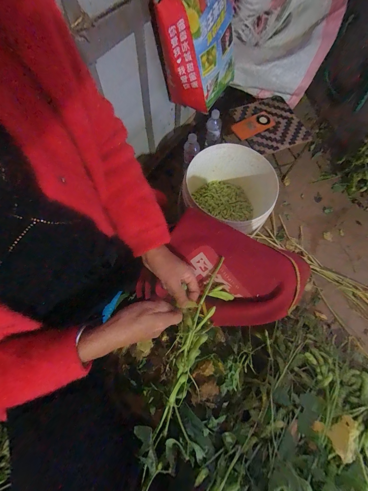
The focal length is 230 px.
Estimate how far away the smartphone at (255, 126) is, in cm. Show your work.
Opposite edges: (234, 134), (271, 117)
Physical span across the line of sight ≈ 15.0 cm
Span in the image = √((271 - 234)² + (134 - 117)²) = 41 px
Distance from the camera = focal length · physical span / span in the image = 230 · 15.0 / 41 = 84.1 cm
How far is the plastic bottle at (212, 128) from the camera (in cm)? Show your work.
Opposite edges: (214, 108), (212, 145)
Physical span across the line of sight ≈ 15.2 cm
Span in the image = √((214 - 212)² + (145 - 108)²) = 37 px
Distance from the camera = focal length · physical span / span in the image = 230 · 15.2 / 37 = 94.5 cm
